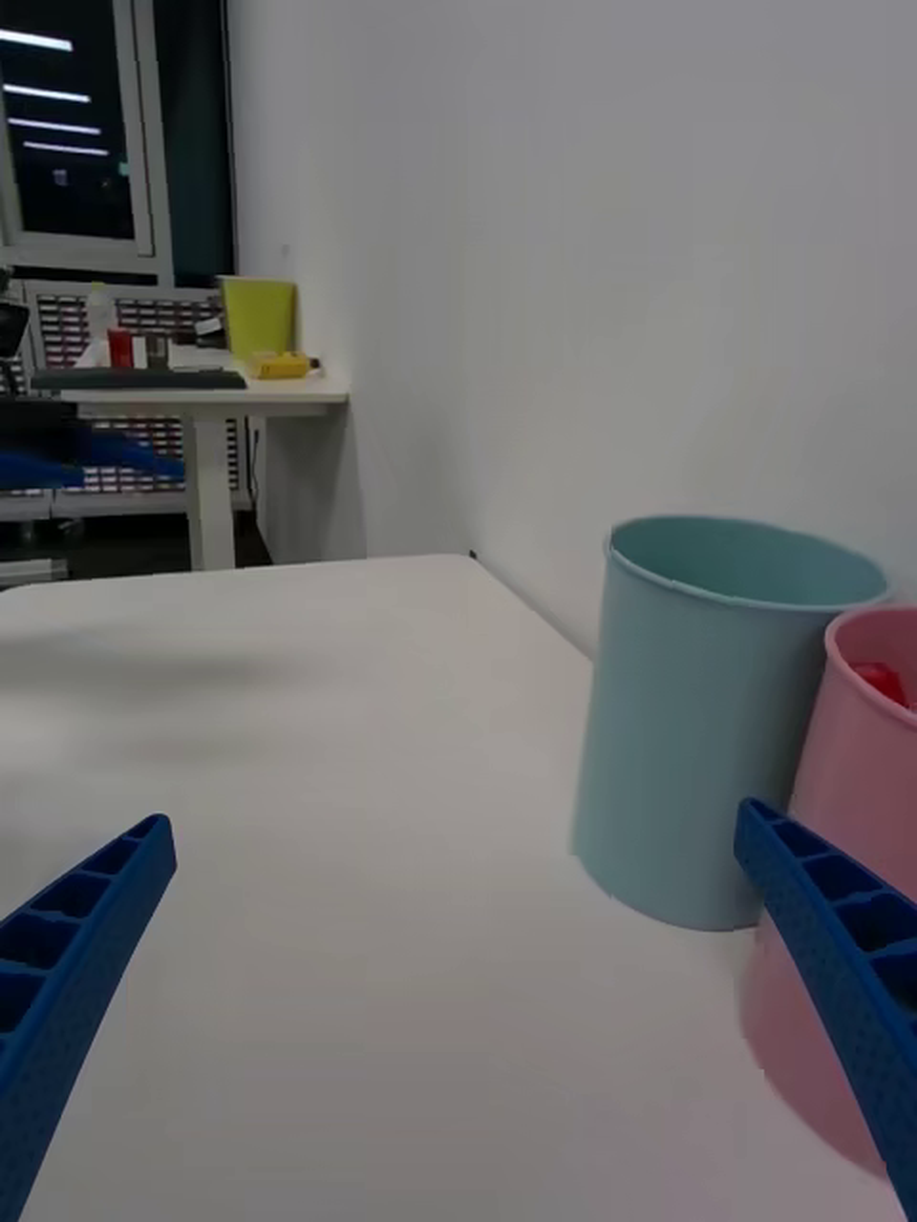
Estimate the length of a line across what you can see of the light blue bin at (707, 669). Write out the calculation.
Real span ≈ 26.4 cm
Opposite edges: (615, 894), (765, 526)
Apparent span = √((765 - 615)² + (894 - 526)²) = 397 px
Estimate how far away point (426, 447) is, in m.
1.25
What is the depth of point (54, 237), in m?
3.13
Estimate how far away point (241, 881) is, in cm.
47.7
